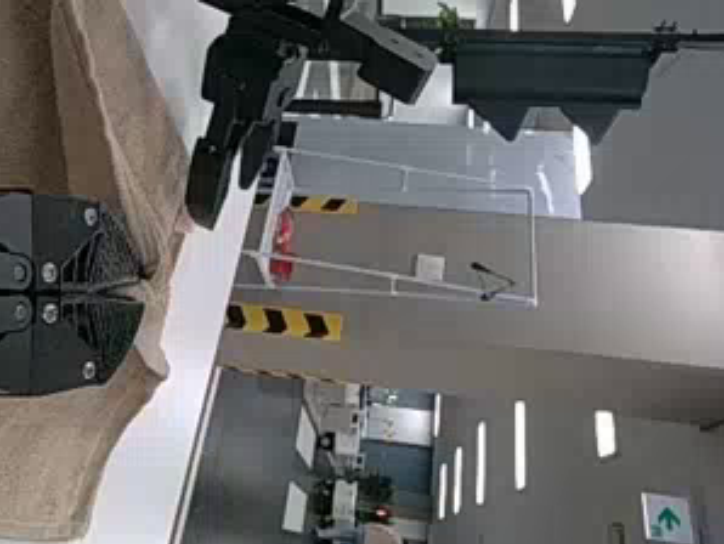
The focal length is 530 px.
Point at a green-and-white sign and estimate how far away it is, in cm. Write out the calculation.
Pixel: (666, 508)
Opposite edges: (645, 519), (691, 519)
Span in pixels = 691 - 645 = 46 px
Physical span: about 22.3 cm
Depth = focal length * physical span / span in pixels = 530 * 22.3 / 46 = 256.9 cm
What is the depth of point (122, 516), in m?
0.441
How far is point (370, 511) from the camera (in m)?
12.625
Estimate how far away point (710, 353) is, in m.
2.103
